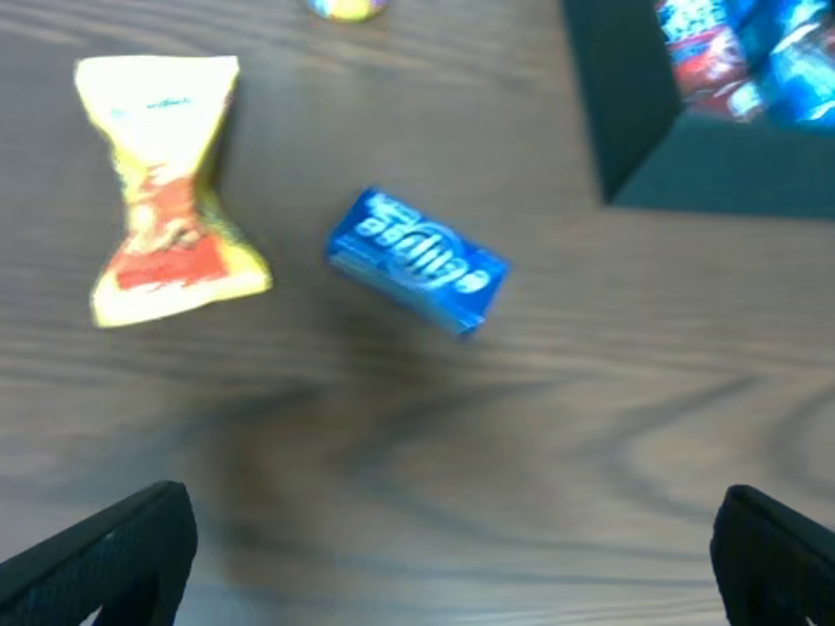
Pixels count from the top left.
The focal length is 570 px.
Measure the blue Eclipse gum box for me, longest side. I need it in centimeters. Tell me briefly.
The estimate for the length of the blue Eclipse gum box is 7.5 cm.

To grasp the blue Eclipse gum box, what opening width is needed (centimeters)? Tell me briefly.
The span of the blue Eclipse gum box from edge to edge is 4.0 cm.

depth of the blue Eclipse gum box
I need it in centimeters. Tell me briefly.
The blue Eclipse gum box appears at a camera distance of 25.2 cm.

